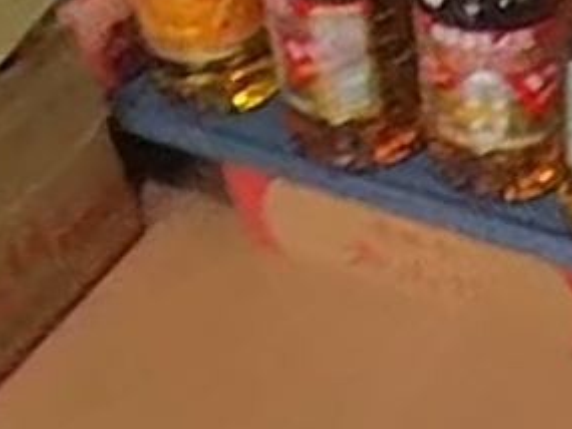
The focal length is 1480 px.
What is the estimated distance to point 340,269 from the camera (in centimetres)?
158.4

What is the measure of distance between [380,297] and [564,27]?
0.384 metres

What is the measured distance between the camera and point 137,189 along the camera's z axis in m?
1.753

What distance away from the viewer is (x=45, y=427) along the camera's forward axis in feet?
5.282

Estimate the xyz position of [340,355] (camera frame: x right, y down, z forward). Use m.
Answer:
(0.057, 0.147, 1.548)

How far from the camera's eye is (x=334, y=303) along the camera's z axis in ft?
5.168

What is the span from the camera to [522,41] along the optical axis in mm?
1302

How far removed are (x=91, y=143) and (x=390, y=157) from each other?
333mm

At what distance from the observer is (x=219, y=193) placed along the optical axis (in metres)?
1.821

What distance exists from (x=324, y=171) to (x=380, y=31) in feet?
0.581

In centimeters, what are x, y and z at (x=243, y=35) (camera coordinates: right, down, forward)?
(-4.3, -18.8, 155.5)

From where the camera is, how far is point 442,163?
1.401 metres

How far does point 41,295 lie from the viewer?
165.3 cm

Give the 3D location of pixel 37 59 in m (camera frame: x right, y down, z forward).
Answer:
(-0.255, -0.161, 1.563)

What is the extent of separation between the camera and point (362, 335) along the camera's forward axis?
154.8 centimetres
